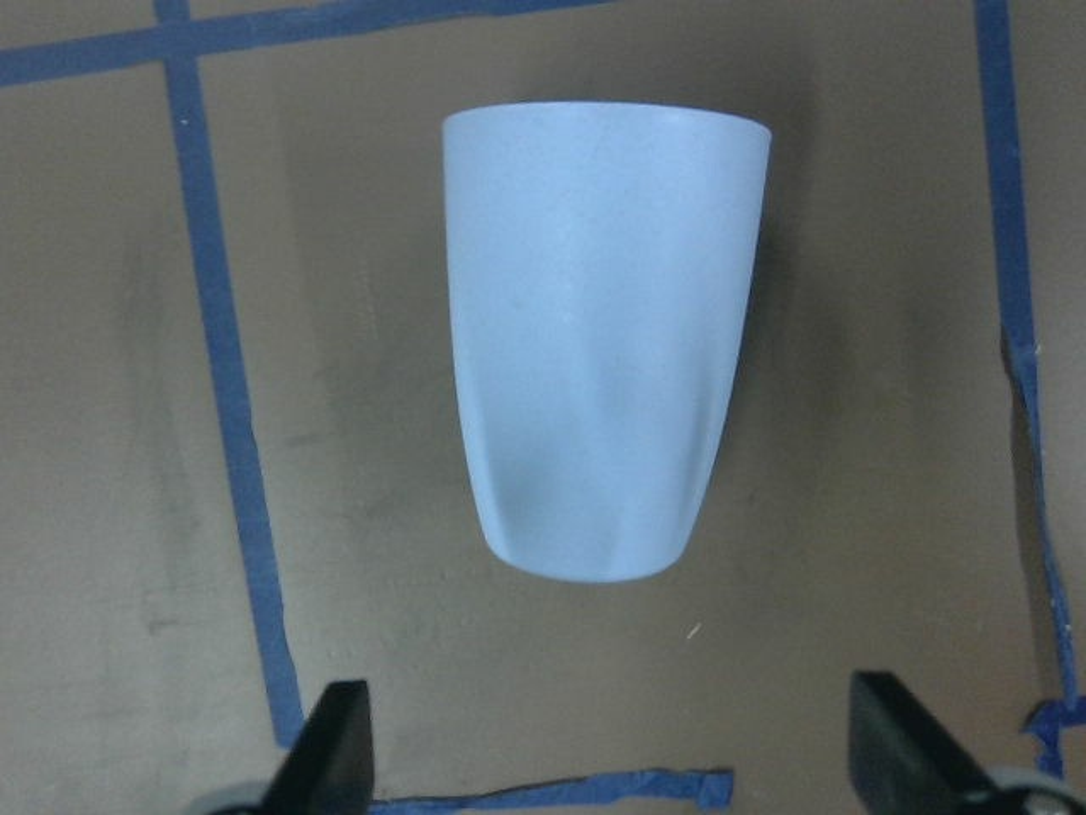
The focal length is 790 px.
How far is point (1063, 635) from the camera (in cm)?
25.0
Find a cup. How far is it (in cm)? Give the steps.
Position in the image: (601, 219)
Edge pixels: (606, 102), (606, 581)
Apparent size = 581 - 102 = 479 px
Physical size ~ 10.5 cm
Distance from the camera = focal length * physical size / apparent size = 790 * 10.5 / 479 = 17.3 cm
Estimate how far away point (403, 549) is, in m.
0.242
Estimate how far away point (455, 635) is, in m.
0.245
